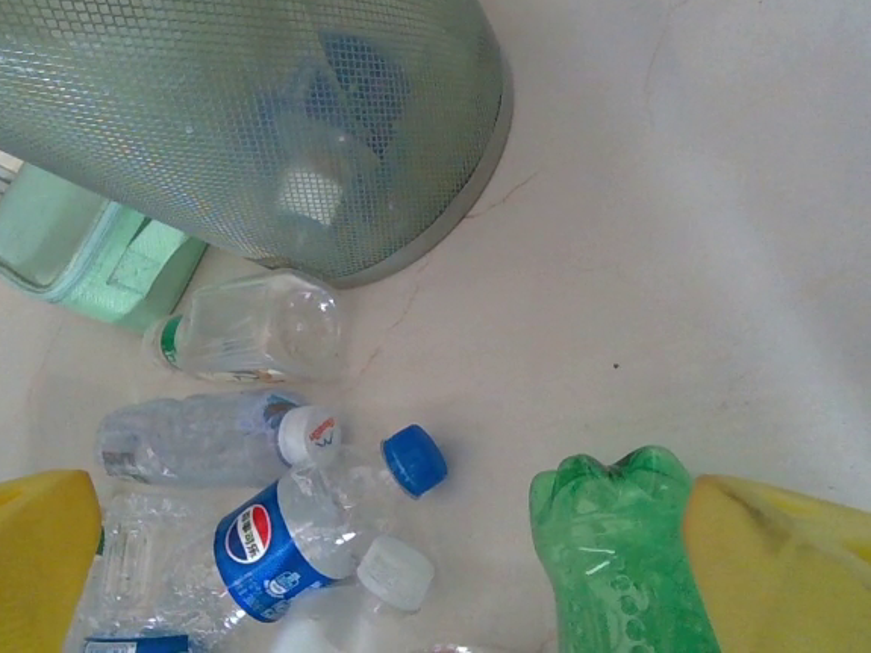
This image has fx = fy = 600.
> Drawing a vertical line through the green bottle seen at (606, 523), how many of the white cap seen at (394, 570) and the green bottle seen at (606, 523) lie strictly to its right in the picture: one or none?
None.
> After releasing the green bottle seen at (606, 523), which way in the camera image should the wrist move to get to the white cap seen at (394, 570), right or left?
Left.
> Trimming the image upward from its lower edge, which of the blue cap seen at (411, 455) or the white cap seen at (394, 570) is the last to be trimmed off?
The blue cap.
